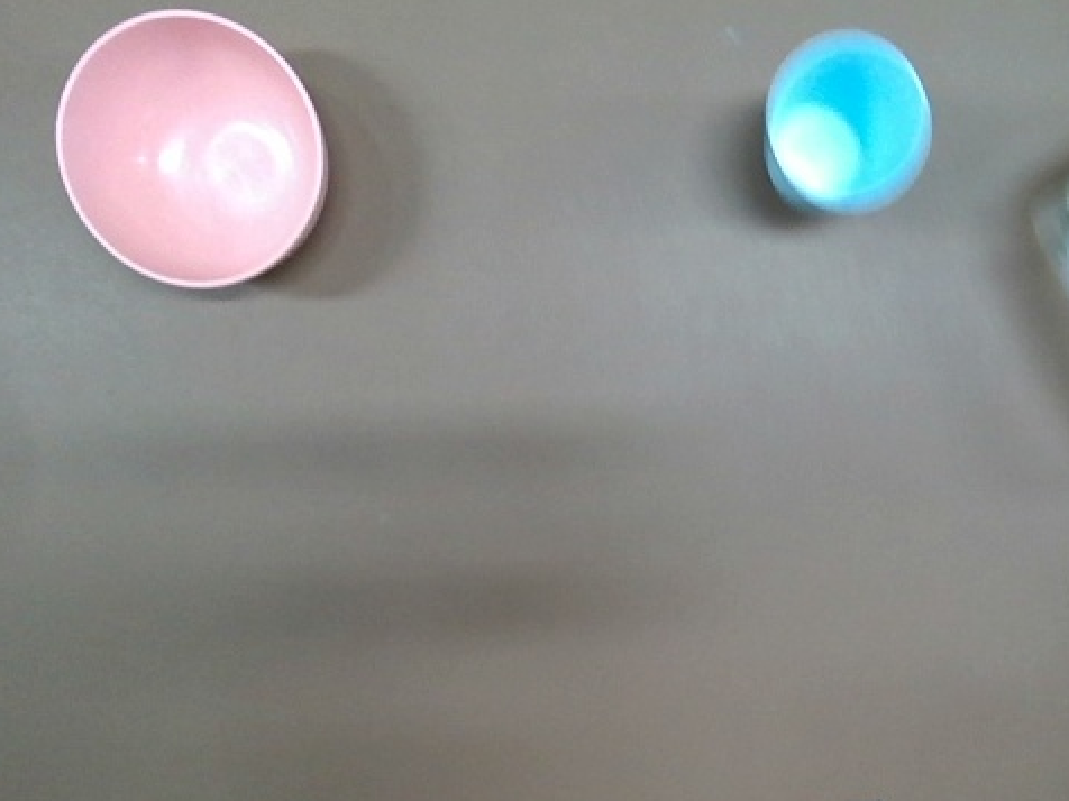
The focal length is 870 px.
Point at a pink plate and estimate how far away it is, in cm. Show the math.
Position in the image: (187, 126)
Endpoints: (74, 206), (303, 92)
Size in pixels = sqrt((303 - 74)^2 + (206 - 92)^2) = 256 px
Real size ≈ 13.3 cm
Depth = focal length * real size / size in pixels = 870 * 13.3 / 256 = 45.2 cm
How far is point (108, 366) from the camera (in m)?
0.515
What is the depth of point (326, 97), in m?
0.490
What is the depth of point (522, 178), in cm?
49.8
